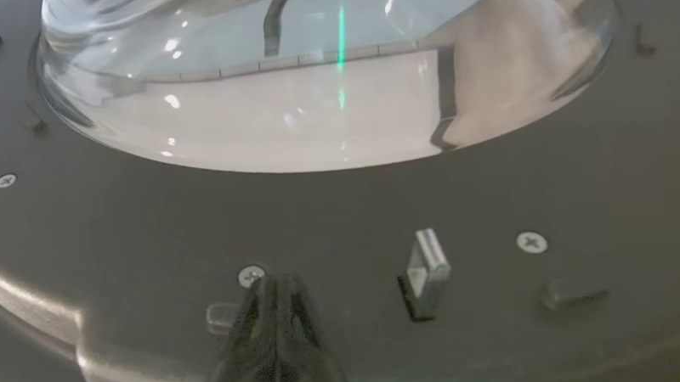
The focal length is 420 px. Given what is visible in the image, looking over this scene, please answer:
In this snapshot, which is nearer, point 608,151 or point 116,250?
point 116,250

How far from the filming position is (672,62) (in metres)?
0.150

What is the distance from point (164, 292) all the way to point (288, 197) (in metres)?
0.042

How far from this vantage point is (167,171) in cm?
12.2

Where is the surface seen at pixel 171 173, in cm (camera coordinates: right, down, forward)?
(-5.1, -0.5, 12.2)

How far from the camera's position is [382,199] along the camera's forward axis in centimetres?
11.5

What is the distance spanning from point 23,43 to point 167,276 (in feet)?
0.481

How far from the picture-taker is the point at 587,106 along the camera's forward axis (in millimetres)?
137

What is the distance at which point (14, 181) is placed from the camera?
0.119 m

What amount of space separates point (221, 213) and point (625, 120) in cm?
11.9

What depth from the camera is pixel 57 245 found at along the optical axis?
0.104 m

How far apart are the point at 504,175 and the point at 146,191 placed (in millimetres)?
100

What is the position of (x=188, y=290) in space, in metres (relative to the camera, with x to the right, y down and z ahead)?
(-0.037, 0.025, 0.097)

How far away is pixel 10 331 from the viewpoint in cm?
9.7

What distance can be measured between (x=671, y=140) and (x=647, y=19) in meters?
0.060

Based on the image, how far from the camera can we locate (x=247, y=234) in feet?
0.350

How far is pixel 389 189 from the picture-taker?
0.385ft

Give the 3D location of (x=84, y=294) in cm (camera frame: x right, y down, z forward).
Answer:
(-6.4, 2.6, 9.5)

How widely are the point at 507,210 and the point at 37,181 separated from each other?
0.451 feet
